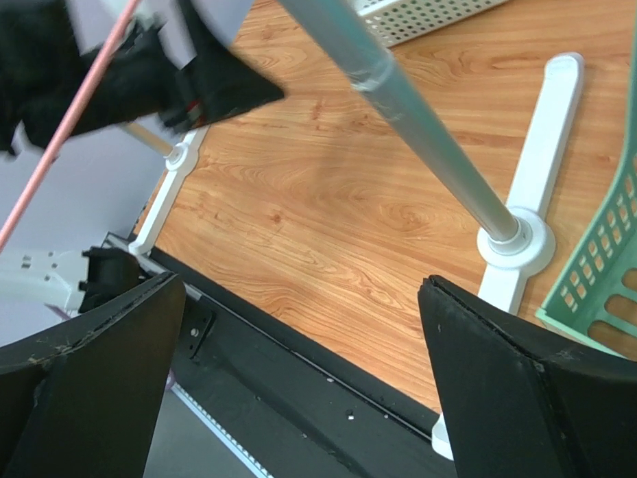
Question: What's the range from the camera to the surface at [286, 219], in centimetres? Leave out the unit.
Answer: 59.2

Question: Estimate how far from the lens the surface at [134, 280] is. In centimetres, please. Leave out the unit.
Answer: 57.8

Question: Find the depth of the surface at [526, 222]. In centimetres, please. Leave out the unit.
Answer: 37.4

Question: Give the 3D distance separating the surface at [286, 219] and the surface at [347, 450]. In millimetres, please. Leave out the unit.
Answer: 292

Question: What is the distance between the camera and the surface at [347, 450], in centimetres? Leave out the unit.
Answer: 42.3

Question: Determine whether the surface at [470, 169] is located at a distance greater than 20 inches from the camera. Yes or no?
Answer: No

